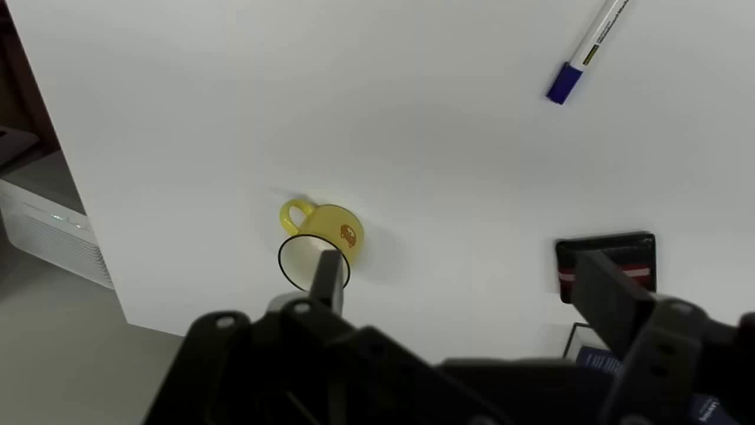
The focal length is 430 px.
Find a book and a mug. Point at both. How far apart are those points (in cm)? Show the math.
Book: pixel (588, 352), depth ≈ 60.1 cm
Mug: pixel (331, 231), depth ≈ 54.1 cm
Gap in the image plane ≈ 38.8 cm
Depth gap = 60.1 - 54.1 = 6.0 cm
Straight-line distance = √(gap in the image plane² + depth gap²) = √(38.8² + 6.0²) = 39.3 cm
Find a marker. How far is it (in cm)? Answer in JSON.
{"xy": [575, 66], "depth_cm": 42.5}
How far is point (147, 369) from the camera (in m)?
1.08
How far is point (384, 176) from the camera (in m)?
0.55
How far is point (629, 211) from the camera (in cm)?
50.5
